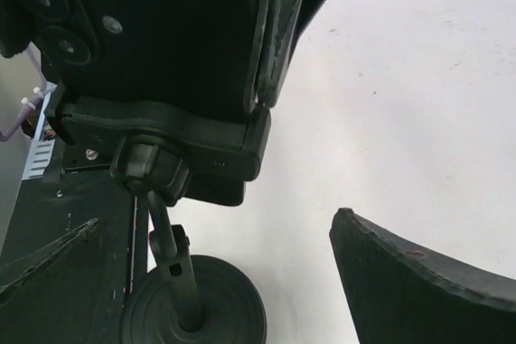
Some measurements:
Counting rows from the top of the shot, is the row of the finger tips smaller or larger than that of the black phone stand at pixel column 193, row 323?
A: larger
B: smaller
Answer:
B
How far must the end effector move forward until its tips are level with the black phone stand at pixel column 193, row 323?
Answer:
15 mm
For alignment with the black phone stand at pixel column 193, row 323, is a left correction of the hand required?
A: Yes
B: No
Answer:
A
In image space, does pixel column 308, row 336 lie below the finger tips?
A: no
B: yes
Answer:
B
